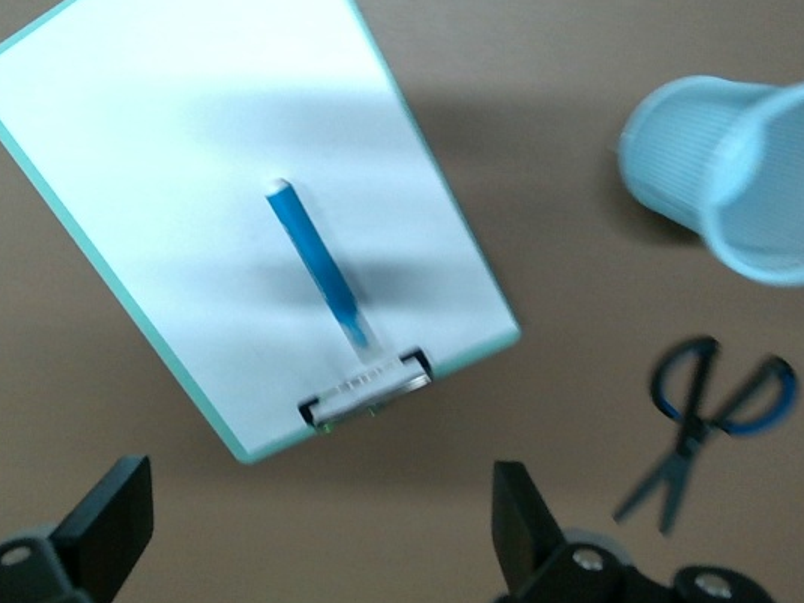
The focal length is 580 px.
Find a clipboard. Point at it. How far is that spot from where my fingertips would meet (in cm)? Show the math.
Where the fingertips would meet: pixel (327, 476), depth ≈ 16.4 cm
Clipboard: pixel (152, 127), depth ≈ 34.4 cm
Ahead = object depth − fingertip depth = 34.4 − 16.4 = 18.0 cm
Right of the fingertips ≈ -11.6 cm
Down from the fingertips ≈ -14.1 cm
Distance = √(ahead² + right² + down²) = √(18.0² + (-11.6)² + (-14.1)²) = 25.6 cm
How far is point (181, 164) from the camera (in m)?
0.35
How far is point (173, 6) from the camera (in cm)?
32.2
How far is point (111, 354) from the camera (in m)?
0.40
